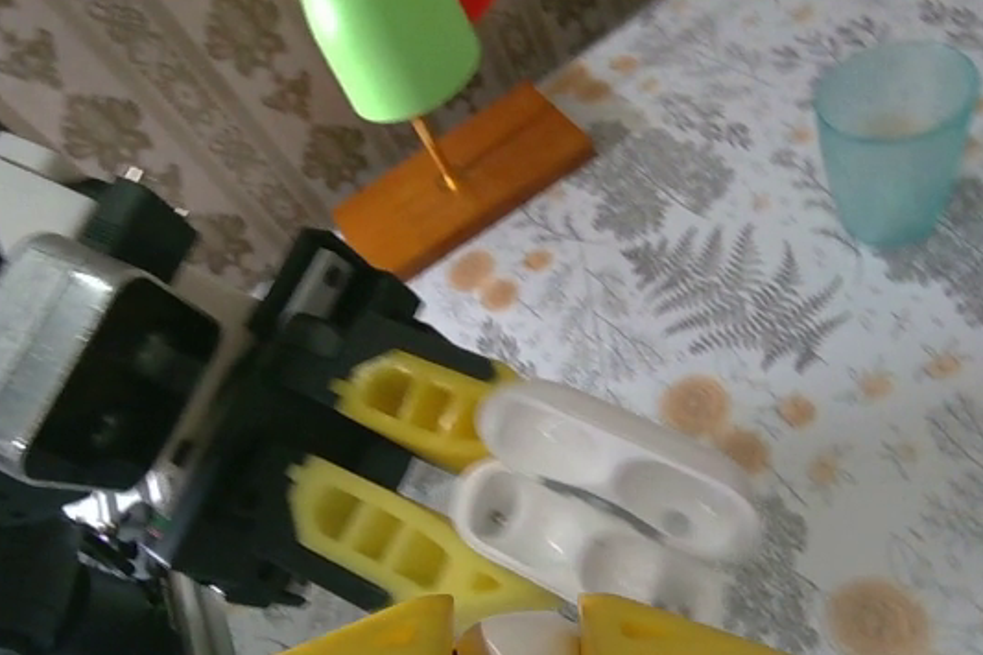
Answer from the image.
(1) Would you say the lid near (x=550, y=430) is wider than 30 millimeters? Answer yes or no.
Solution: No.
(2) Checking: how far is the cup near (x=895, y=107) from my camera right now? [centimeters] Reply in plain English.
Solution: The estimated depth of the cup near (x=895, y=107) from the camera is 40.4 centimeters.
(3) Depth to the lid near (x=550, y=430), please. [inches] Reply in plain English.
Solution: The estimated depth of the lid near (x=550, y=430) from the camera is 5.8 inches.
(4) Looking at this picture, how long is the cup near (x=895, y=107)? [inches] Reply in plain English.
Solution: Taking its longest dimension, the cup near (x=895, y=107) measures about 4.5 inches.
